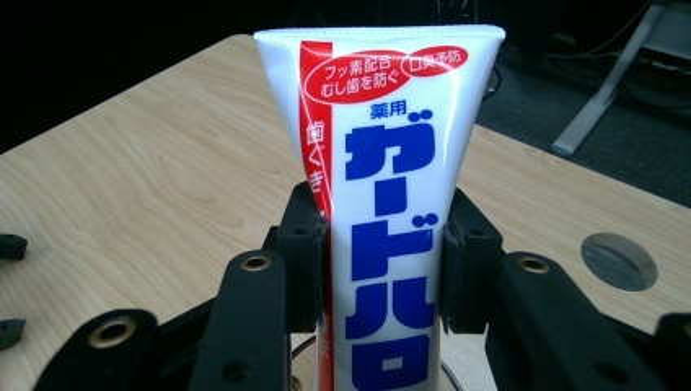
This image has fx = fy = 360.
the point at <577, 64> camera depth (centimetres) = 156.8
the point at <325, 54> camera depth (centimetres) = 7.8
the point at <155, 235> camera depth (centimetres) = 30.4
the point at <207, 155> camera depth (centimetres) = 36.6
